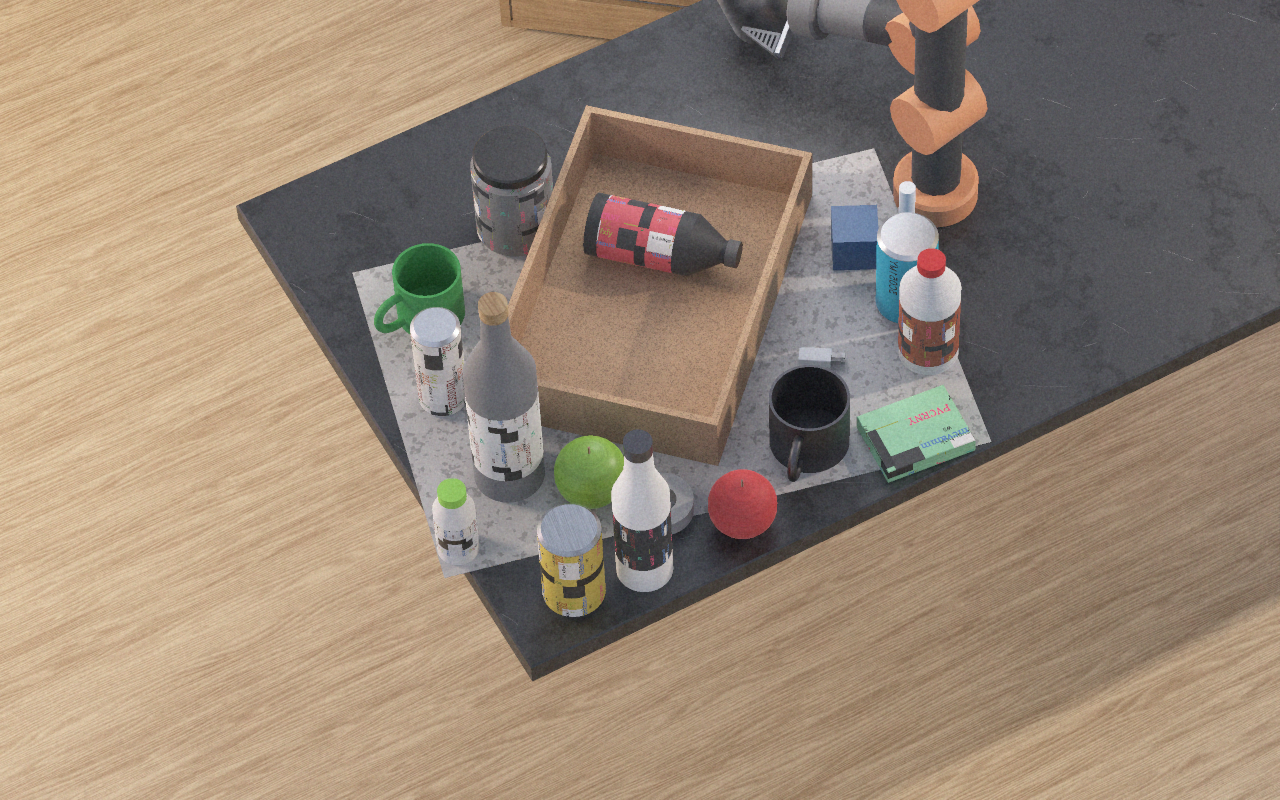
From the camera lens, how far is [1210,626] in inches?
209.07

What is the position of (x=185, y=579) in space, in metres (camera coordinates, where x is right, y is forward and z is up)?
(-0.564, 5.399, -0.223)

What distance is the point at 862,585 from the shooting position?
17.590ft

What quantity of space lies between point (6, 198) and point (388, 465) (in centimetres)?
68.4

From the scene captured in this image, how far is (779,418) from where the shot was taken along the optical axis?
4569mm

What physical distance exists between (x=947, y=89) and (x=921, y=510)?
911 millimetres

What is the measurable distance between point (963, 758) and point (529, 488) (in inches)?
33.84

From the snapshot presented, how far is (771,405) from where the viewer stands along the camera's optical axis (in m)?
4.579

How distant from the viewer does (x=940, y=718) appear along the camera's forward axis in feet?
17.213

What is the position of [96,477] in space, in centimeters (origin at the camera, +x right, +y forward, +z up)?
(-68.6, 549.3, -9.8)

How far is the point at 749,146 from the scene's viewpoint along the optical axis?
188.54 inches

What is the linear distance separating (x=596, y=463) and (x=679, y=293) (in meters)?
0.292

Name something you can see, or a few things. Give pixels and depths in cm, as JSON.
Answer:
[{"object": "cube", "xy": [854, 237], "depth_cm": 474.0}]

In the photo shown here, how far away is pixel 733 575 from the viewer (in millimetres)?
4562

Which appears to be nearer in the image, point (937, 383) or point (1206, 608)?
point (937, 383)

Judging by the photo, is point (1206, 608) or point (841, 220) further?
point (1206, 608)

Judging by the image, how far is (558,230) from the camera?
4.793 metres
